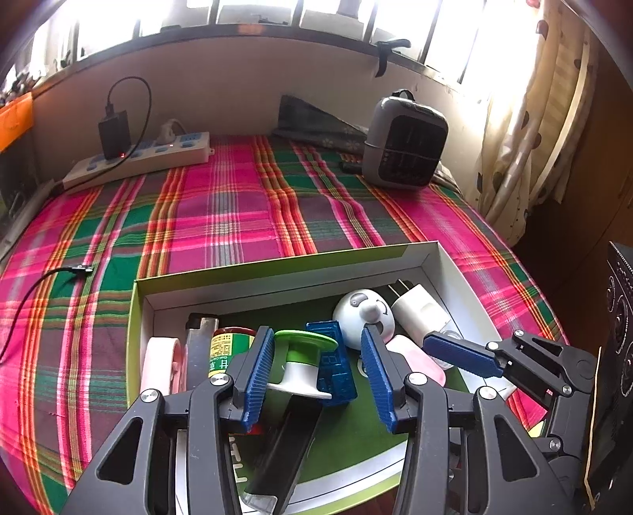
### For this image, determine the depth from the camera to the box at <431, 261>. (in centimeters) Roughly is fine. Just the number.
21

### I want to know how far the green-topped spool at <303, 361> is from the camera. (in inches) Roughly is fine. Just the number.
4

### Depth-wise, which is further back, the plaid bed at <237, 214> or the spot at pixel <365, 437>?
plaid bed at <237, 214>

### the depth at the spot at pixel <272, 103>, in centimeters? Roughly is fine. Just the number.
35

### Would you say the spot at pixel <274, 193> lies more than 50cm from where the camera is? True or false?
false

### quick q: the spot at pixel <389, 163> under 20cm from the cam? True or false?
false

